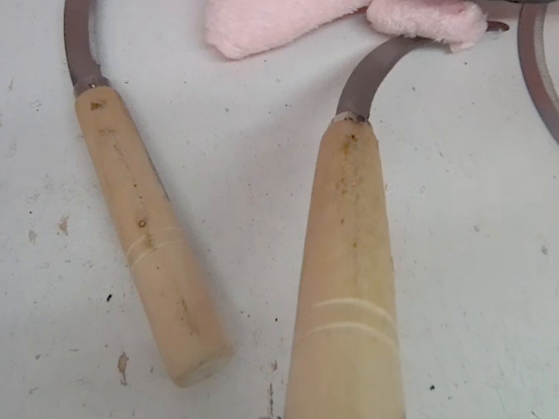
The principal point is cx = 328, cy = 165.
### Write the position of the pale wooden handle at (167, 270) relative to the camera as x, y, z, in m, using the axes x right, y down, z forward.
-0.061, 0.037, 0.186

